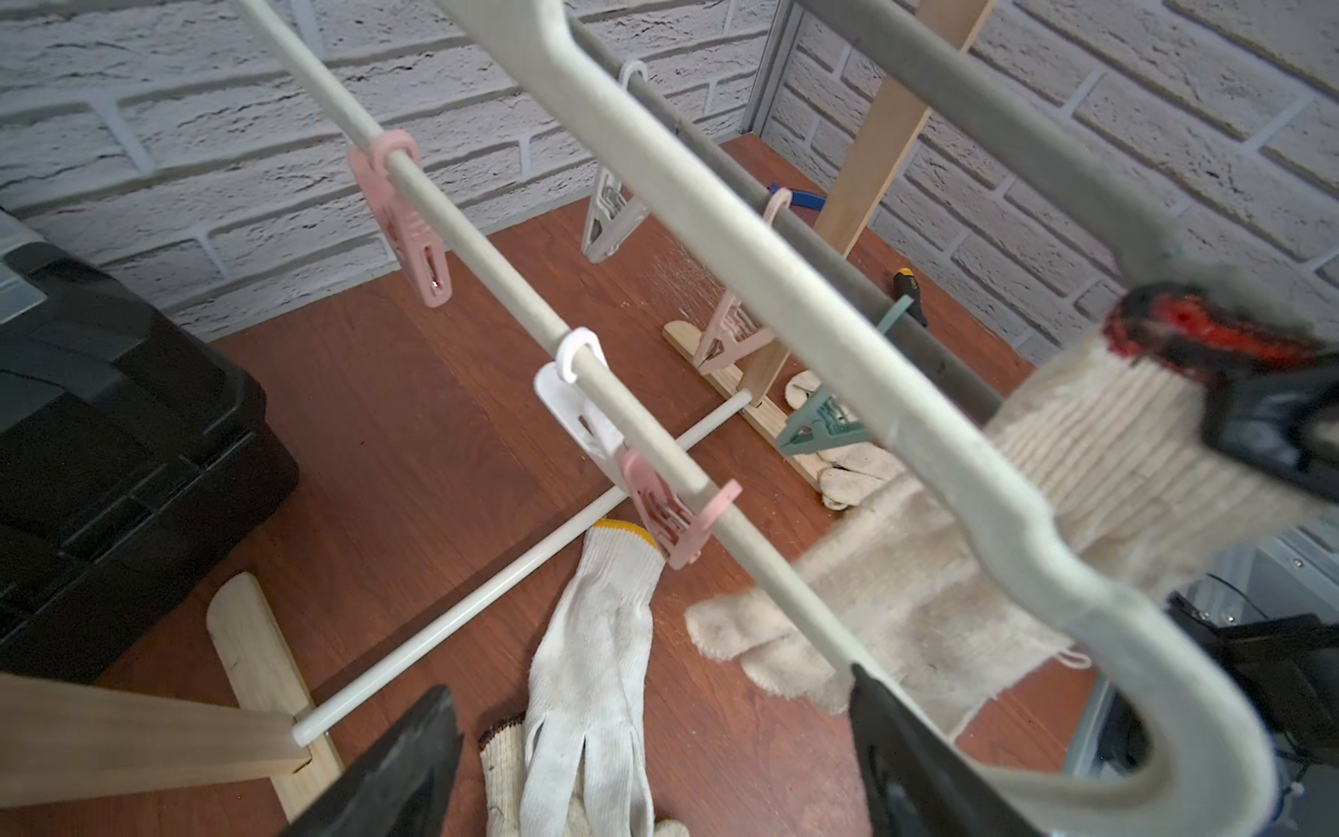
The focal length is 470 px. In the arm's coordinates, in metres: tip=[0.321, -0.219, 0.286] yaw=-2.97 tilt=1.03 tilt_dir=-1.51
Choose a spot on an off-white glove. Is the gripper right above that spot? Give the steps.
Off-white glove: at (1088, 464)
Going straight down, the gripper lands at: (591, 729)
Offset right in the picture ≈ 0.097 m
Offset up in the picture ≈ 0.044 m
Picture right, in the arm's axes = (cos(yaw), sin(yaw)) = (cos(-2.97), sin(-2.97)) = (-0.985, -0.171)
Picture up, in the arm's axes = (-sin(yaw), cos(yaw)) = (0.171, -0.985)
Move = offset right × picture right + offset up × picture up = 0.097 × (-0.985, -0.171) + 0.044 × (0.171, -0.985) = (-0.088, -0.060) m
Goal = tip + move = (0.321, -0.219) + (-0.088, -0.060) = (0.233, -0.279) m
Length of the move = √((-0.088)² + (-0.060)²) = 0.107 m
Lined up (within 0.02 m)? 0.107 ≥ 0.02, so no
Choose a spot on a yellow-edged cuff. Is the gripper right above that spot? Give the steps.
Yellow-edged cuff: at (623, 546)
Going straight down, the gripper lands at: (591, 729)
Offset right in the picture ≈ 0.016 m
Offset up in the picture ≈ 0.116 m
Picture right, in the arm's axes = (cos(yaw), sin(yaw)) = (cos(-2.97), sin(-2.97)) = (-0.985, -0.171)
Picture up, in the arm's axes = (-sin(yaw), cos(yaw)) = (0.171, -0.985)
Move = offset right × picture right + offset up × picture up = 0.016 × (-0.985, -0.171) + 0.116 × (0.171, -0.985) = (0.004, -0.117) m
Goal = tip + move = (0.321, -0.219) + (0.004, -0.117) = (0.325, -0.336) m
Length of the move = √(0.004² + (-0.117)²) = 0.117 m
Lined up (within 0.02 m)? 0.117 ≥ 0.02, so no
